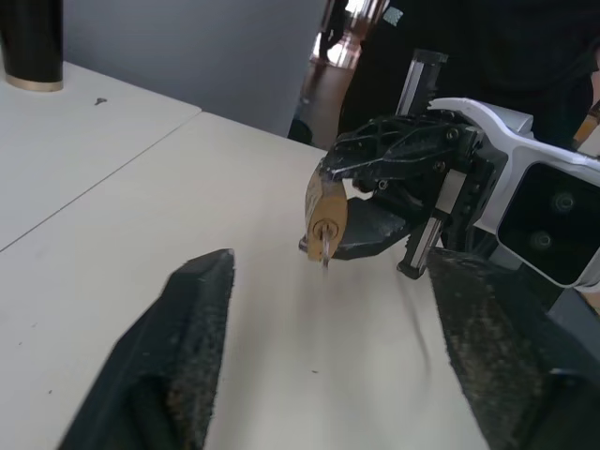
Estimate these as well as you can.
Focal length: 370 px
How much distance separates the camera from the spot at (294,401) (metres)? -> 0.230
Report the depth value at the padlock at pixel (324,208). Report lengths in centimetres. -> 11.1
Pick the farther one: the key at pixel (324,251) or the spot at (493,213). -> spot at (493,213)
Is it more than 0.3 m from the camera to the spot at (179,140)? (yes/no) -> Yes
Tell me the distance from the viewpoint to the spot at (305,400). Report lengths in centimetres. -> 23.2
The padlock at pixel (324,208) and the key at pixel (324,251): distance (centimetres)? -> 1.5
